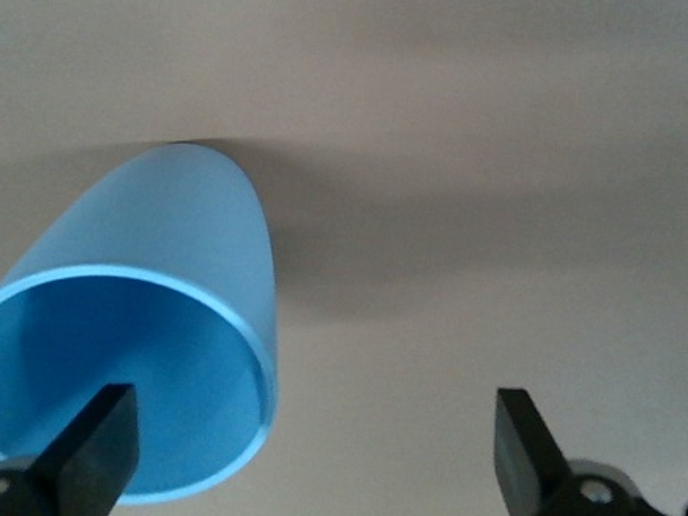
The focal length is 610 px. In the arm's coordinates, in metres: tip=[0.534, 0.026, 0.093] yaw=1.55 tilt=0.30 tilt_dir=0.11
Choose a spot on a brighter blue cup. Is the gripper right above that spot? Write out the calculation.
Brighter blue cup: pixel (62, 316)
Going straight down, the gripper lands at: (323, 232)
Gap right in the image ≈ -0.085 m
Gap up in the image ≈ 0.002 m
Image right, in the arm's axes = (cos(yaw), sin(yaw)) = (cos(1.55), sin(1.55)) = (0.021, 1.000)
Image up, in the arm's axes = (-sin(yaw), cos(yaw)) = (-1.000, 0.021)
Move = gap right * image right + gap up * image up = -0.085 * (0.021, 1.000) + 0.002 * (-1.000, 0.021) = (-0.004, -0.085) m
New position = tip + move = (0.534, 0.026) + (-0.004, -0.085) = (0.530, -0.059) m
Length of the move = sqrt((-0.004)^2 + (-0.085)^2) = 0.085 m
Lined up (within 0.02 m)? 0.085 >= 0.02, so no
